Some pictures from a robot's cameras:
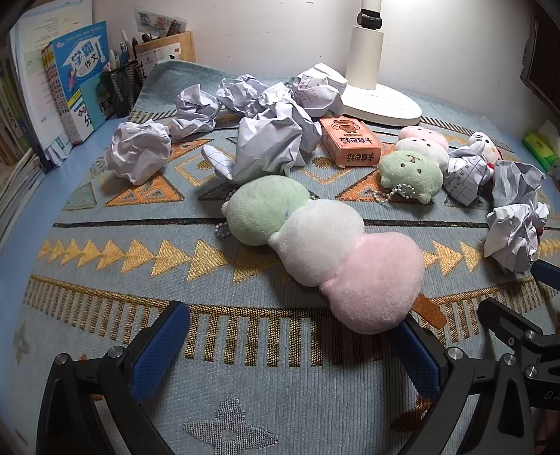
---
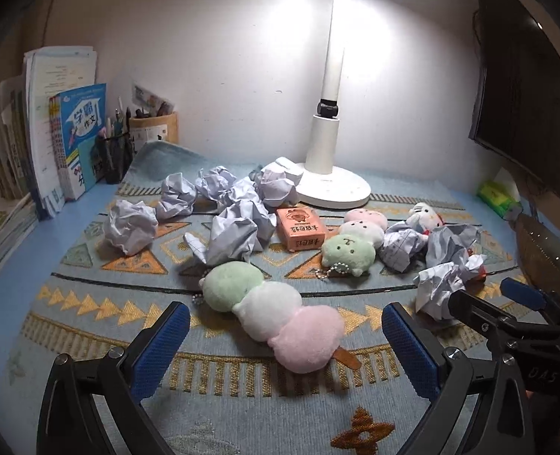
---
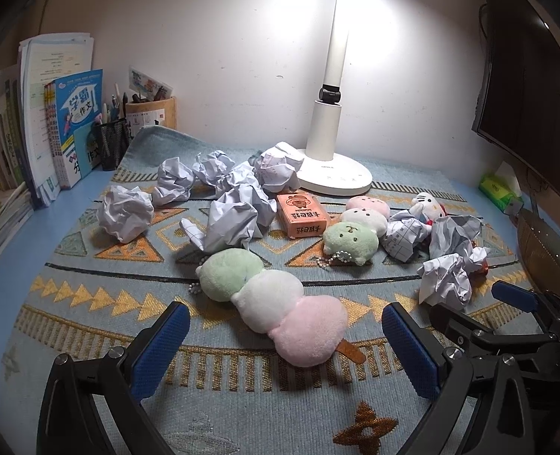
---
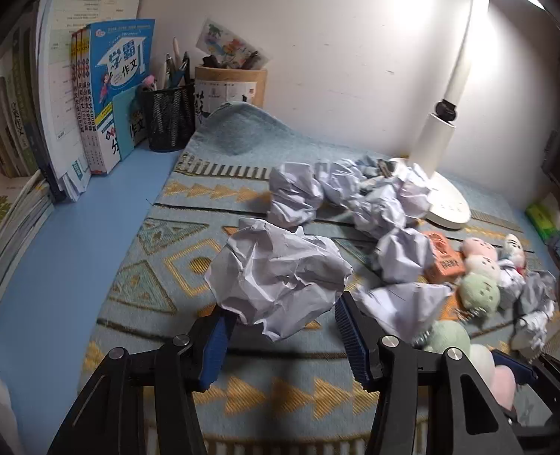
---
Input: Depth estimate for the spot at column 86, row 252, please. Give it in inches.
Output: 6.2 inches.
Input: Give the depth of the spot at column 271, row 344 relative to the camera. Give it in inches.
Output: 5.3 inches.
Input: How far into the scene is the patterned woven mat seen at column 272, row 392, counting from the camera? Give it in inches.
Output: 4.4 inches.
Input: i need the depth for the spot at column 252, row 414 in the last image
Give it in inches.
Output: 3.9 inches.
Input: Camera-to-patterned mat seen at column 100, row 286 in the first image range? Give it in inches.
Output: 4.6 inches.
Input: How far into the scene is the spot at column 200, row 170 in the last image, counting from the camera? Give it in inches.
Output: 10.2 inches.
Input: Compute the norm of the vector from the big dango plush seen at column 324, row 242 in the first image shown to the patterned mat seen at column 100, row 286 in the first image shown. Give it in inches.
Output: 5.7 inches.
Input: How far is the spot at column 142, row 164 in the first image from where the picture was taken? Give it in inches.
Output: 6.5 inches.
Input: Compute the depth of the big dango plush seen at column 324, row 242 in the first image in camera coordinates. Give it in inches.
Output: 4.0 inches.
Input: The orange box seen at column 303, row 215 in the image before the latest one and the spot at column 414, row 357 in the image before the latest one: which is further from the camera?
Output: The orange box seen at column 303, row 215 in the image before the latest one.
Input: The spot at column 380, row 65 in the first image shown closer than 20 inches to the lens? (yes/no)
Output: Yes.
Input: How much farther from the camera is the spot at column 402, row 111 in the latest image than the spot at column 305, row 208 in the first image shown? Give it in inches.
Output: 7.4 inches.
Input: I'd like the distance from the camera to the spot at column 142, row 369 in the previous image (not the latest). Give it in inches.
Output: 2.3 inches.
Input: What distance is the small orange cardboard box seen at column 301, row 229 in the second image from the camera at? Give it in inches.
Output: 9.4 inches.
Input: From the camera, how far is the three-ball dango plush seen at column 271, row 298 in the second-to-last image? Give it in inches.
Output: 5.4 inches.
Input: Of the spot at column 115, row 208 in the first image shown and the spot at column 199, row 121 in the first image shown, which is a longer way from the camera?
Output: The spot at column 199, row 121 in the first image shown.
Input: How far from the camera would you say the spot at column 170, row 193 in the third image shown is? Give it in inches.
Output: 9.6 inches.
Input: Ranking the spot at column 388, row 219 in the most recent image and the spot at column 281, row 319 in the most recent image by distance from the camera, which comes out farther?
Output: The spot at column 388, row 219 in the most recent image.
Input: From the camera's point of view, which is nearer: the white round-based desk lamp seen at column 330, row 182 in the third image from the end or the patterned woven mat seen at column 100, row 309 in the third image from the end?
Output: The patterned woven mat.
